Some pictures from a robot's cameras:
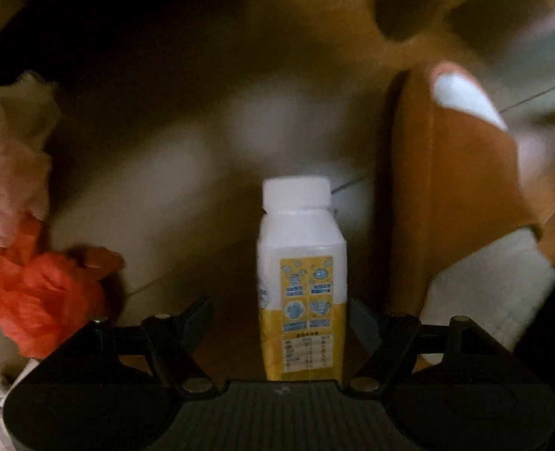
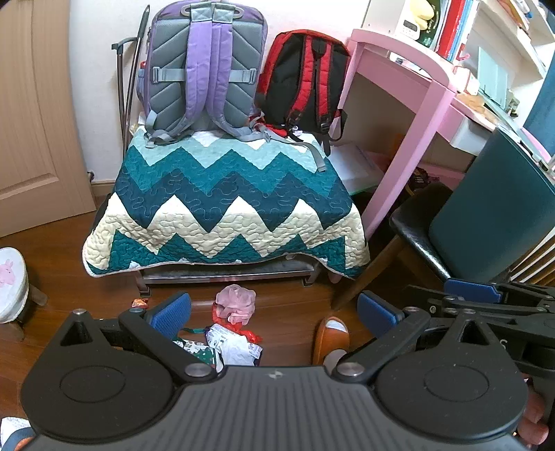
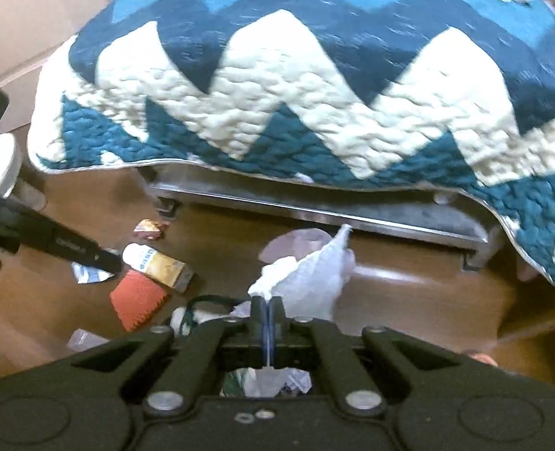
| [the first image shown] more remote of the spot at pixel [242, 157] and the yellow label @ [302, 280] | spot at pixel [242, 157] |
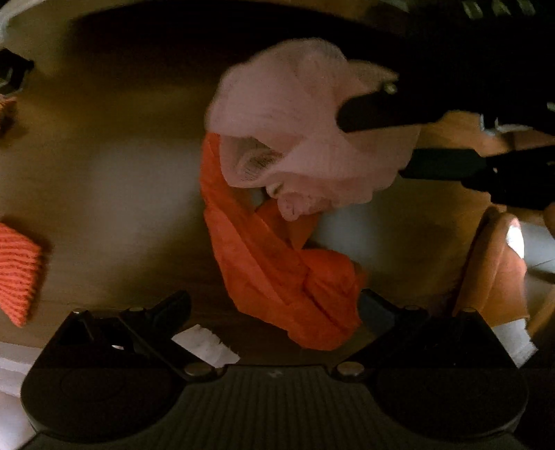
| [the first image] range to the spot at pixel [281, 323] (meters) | 0.117 |
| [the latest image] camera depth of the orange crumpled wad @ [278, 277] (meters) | 0.172 |
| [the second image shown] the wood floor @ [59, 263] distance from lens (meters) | 0.741 |
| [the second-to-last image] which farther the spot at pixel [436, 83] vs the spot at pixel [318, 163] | spot at pixel [318, 163] |
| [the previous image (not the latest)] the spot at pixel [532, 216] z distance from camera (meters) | 0.293 |
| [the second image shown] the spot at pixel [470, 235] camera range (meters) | 0.416 |
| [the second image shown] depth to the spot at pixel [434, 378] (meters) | 0.046 |
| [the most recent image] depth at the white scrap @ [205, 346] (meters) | 0.200 |
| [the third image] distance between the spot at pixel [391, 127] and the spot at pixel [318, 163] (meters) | 0.094 |
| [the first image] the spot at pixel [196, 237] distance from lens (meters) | 0.171 |
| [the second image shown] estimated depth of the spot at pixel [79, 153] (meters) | 0.718 |
